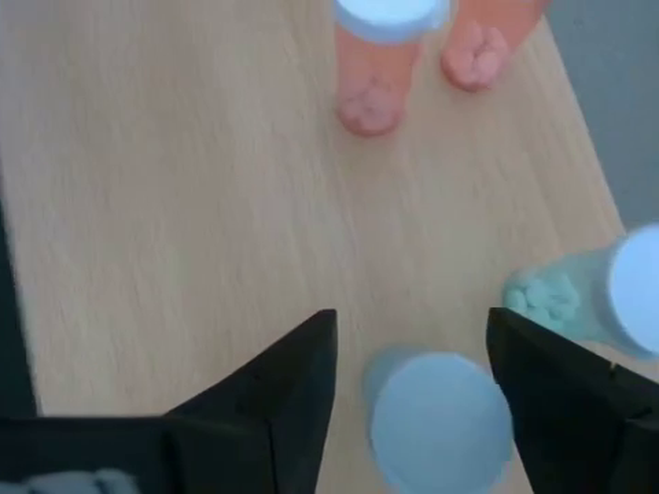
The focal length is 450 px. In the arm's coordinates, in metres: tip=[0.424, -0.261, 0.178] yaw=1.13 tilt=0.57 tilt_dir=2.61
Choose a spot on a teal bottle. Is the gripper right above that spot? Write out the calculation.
Teal bottle: at (438, 420)
Going straight down, the gripper lands at: (394, 330)
Error right in the picture ≈ 0.000 m
Error up in the picture ≈ -0.017 m
Picture right, in the arm's axes = (cos(yaw), sin(yaw)) = (cos(1.13), sin(1.13)) = (0.427, 0.904)
Picture up, in the arm's axes = (-sin(yaw), cos(yaw)) = (-0.904, 0.427)
Move = error right × picture right + error up × picture up = 0.000 × (0.427, 0.904) + (-0.017) × (-0.904, 0.427) = (0.015, -0.007) m
New position = tip + move = (0.424, -0.261) + (0.015, -0.007) = (0.439, -0.268) m
Distance to move = √(0.015² + (-0.007)²) = 0.017 m
Lined up (within 0.02 m)? 0.017 < 0.02, so yes
